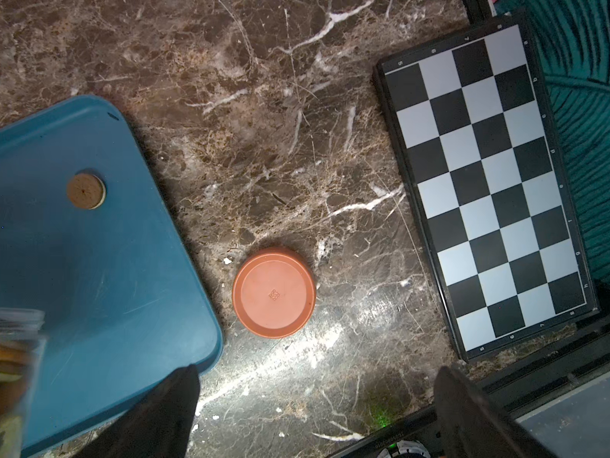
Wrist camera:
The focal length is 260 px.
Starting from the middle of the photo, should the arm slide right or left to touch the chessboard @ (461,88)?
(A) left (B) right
(B)
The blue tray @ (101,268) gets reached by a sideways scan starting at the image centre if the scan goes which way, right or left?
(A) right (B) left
(B)
